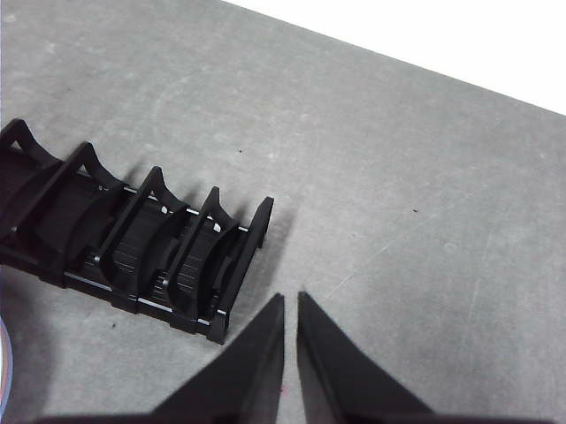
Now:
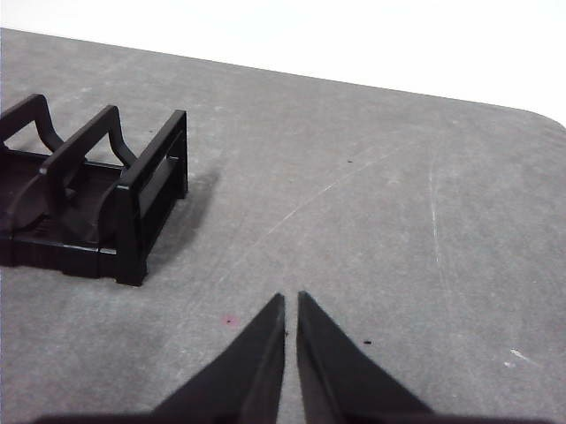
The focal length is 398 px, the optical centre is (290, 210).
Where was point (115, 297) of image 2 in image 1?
[205, 354]
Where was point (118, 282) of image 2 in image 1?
[207, 338]
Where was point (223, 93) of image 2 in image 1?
[311, 90]
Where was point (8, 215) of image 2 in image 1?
[134, 279]
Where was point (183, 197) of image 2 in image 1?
[261, 247]
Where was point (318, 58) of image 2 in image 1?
[420, 45]
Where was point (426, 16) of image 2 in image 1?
[554, 27]
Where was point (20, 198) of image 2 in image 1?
[142, 260]
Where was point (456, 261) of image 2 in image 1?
[476, 356]
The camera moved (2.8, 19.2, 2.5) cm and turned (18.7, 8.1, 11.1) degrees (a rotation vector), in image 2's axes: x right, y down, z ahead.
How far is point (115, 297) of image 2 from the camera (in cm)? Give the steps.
In image 1: (205, 354)
Lens distortion: small
Corrected for the turn = (205, 354) rotated by (-18.7, -8.1, -11.1) degrees = (171, 563)
Parallax in y = 563 - 297 = 266 px
Pixels from centre = 563 - 210 = 353 px
Depth = (focal length × move down - pixels from centre × move ahead) / parallax = (398 × 19.2 - 353 × 2.5) / 266 = (7641.6 - 882.5) / 266 = 6759.1 / 266 = 25.4 cm
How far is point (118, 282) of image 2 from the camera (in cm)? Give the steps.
In image 1: (207, 338)
Lens distortion: small
Corrected for the turn = (207, 338) rotated by (-18.7, -8.1, -11.1) degrees = (171, 539)
Parallax in y = 539 - 282 = 257 px
Pixels from centre = 539 - 210 = 329 px
Depth = (focal length × move down - pixels from centre × move ahead) / parallax = (398 × 19.2 - 329 × 2.5) / 257 = (7641.6 - 822.5) / 257 = 6819.1 / 257 = 26.5 cm
